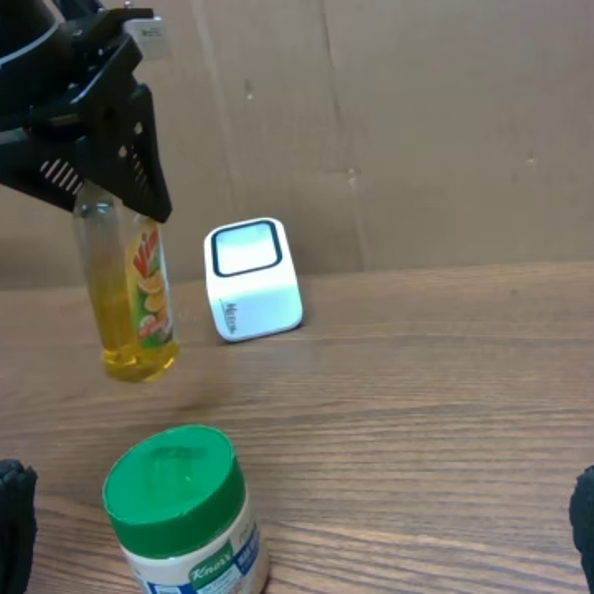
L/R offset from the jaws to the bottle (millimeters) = left: 122
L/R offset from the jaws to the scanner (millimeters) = left: 72
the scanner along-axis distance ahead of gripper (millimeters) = 422
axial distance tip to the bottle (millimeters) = 239
